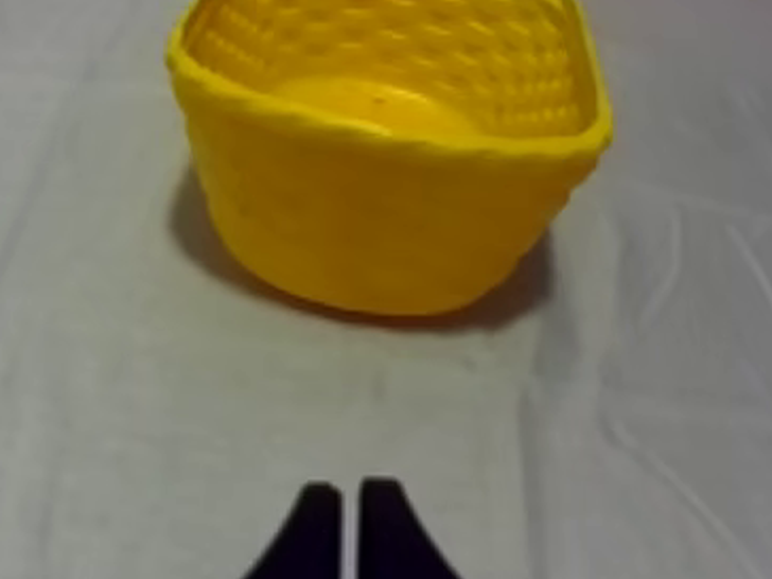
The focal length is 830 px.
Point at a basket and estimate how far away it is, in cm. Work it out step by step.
Pixel: (367, 213)
Edge pixels: (189, 136), (611, 136)
Size in pixels = 611 - 189 = 422 px
Actual size ~ 16.2 cm
Depth = focal length * actual size / size in pixels = 830 * 16.2 / 422 = 31.9 cm
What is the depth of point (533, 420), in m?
0.341
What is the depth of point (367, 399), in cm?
33.0
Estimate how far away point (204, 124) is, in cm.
29.1
